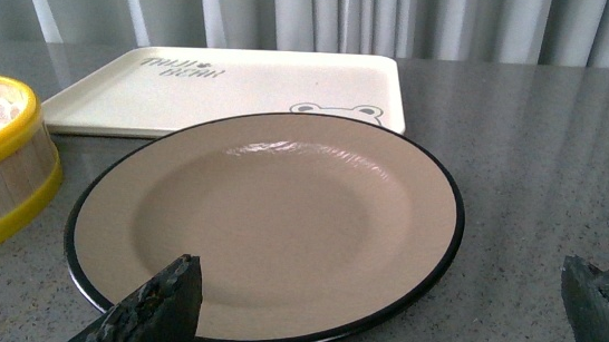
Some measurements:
(1) Check whether the end effector's approach axis comes within 50 millimetres of the plate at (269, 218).
Solution: no
(2) The plate: still ahead of the fingertips after they advance 71 millimetres in the direction they face?
Solution: yes
